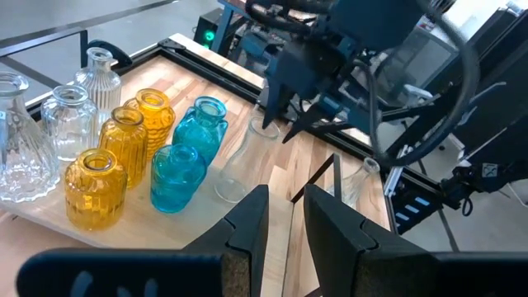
1. To line up with the gripper, should the teal-blue vase located at column 200, row 130 travel right or left across the picture? Format: JSON
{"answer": "right"}
2. Which way, left or right, should the amber-yellow vase located at column 96, row 173 be dragged across the image to reach the teal-blue vase located at column 200, row 130? Format: JSON
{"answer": "right"}
3. Would the fingertips undershoot the level of the teal-blue vase located at column 200, row 130 were the gripper moved 7 inches forward along its axis? Format: JSON
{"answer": true}
4. If the yellow vase located at column 124, row 139 were moved to the right, would it end up farther from the gripper? Format: JSON
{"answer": false}
